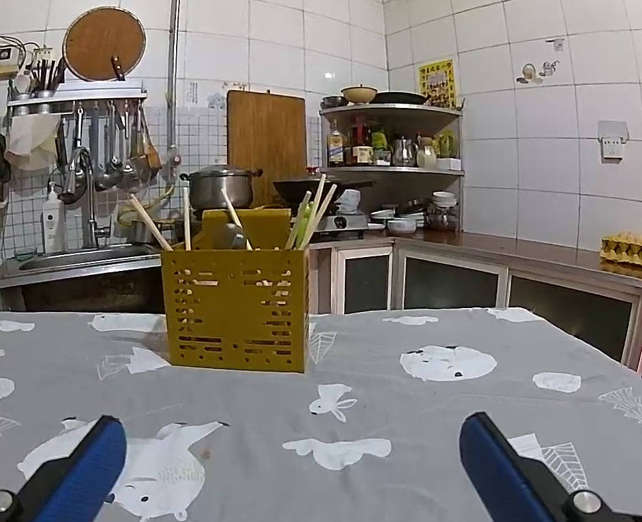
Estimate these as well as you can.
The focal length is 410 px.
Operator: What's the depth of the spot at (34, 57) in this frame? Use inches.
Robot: 47.9 in
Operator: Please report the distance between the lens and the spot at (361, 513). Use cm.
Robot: 20.9 cm
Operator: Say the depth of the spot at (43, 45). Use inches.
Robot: 49.5 in
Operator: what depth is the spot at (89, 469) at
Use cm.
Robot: 7.4 cm
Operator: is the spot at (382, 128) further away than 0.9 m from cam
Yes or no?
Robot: yes
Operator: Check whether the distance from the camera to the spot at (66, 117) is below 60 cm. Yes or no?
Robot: no
